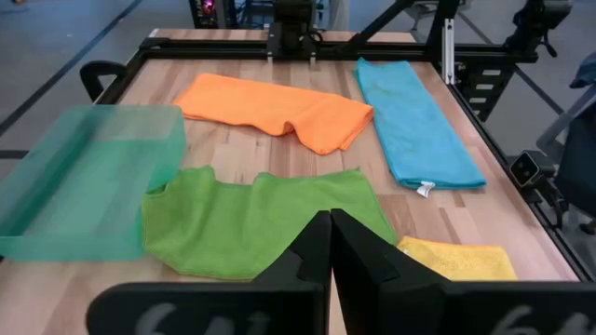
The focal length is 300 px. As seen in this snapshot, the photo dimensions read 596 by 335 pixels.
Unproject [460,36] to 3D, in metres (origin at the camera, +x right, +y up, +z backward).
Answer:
(1.437, 1.206, -2.684)

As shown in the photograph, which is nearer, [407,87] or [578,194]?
[407,87]

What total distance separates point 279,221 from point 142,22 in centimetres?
329.3

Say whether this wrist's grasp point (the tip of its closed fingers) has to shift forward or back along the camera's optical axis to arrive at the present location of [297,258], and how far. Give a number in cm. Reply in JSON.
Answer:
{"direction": "back", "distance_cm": 4.1}

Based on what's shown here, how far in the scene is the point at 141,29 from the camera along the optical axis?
2813mm

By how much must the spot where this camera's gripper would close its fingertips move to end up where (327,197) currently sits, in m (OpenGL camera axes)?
(0.030, -0.021, -0.342)

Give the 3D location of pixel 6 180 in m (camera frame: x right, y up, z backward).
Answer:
(-0.364, -0.012, -0.369)

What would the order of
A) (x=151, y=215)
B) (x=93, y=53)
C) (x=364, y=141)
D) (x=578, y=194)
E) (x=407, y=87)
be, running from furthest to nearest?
(x=93, y=53) > (x=578, y=194) > (x=407, y=87) > (x=364, y=141) > (x=151, y=215)

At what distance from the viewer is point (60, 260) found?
0.364 meters

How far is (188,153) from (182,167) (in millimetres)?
36

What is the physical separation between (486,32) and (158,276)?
10.831 ft

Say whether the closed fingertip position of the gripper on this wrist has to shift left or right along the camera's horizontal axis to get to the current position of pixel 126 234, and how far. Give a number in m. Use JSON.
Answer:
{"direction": "left", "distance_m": 0.208}

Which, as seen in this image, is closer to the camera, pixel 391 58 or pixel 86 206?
pixel 86 206

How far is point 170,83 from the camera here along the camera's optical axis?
0.664 metres

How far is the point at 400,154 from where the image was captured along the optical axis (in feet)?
1.675

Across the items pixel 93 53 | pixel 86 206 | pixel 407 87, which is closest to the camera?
pixel 86 206

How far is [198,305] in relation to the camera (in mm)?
35

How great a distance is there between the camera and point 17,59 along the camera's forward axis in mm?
2352

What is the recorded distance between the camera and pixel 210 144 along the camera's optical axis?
526mm

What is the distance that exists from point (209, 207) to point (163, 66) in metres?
0.464

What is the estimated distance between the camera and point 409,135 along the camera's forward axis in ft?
1.799

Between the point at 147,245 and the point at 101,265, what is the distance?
68 millimetres

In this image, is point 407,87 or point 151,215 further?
point 407,87

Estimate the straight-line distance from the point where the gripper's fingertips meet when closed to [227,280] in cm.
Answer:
29.8

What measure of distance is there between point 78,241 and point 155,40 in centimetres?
62.1

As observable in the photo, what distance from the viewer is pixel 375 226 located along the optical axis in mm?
418

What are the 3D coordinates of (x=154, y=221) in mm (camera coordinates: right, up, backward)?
(-174, -60, -357)
